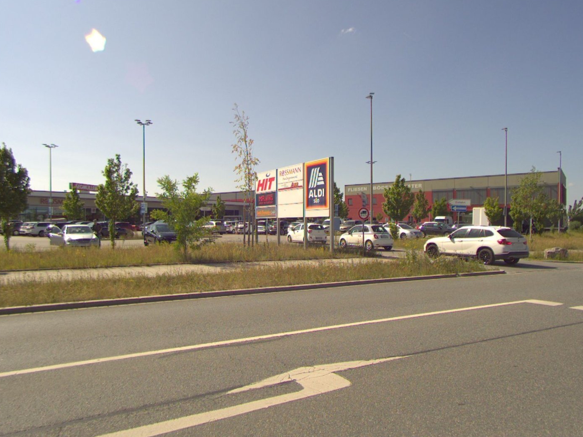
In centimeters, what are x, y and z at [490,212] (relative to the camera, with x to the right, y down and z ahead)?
(1813, -53, 3944)

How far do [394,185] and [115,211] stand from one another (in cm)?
2010

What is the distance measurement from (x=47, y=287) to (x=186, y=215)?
24.0 ft

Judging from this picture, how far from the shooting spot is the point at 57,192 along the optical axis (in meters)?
64.7

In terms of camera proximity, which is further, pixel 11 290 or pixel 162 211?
pixel 162 211

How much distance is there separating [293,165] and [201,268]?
1197 cm

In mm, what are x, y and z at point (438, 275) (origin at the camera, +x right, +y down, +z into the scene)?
(4402, 1668, 12837)

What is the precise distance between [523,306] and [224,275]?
7.13m

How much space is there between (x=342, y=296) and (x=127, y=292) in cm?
454

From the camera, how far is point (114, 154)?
2050 cm

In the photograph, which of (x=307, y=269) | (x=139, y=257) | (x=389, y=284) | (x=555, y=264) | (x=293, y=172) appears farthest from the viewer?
(x=293, y=172)

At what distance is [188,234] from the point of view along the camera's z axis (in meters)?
15.9

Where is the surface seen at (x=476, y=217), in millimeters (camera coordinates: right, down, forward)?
(21603, -154, 50401)

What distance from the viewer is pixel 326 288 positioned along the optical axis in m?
9.98

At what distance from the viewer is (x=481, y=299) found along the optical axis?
848 centimetres

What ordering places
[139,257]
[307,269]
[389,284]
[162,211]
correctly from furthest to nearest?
[162,211] → [139,257] → [307,269] → [389,284]

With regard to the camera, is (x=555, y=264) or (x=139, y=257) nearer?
(x=139, y=257)

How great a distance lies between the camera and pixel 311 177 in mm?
21273

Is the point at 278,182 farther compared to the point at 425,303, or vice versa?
the point at 278,182

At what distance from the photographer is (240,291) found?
947cm

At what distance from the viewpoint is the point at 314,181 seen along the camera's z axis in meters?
21.1

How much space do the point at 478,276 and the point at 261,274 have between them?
665 centimetres

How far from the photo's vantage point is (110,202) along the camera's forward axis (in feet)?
68.2
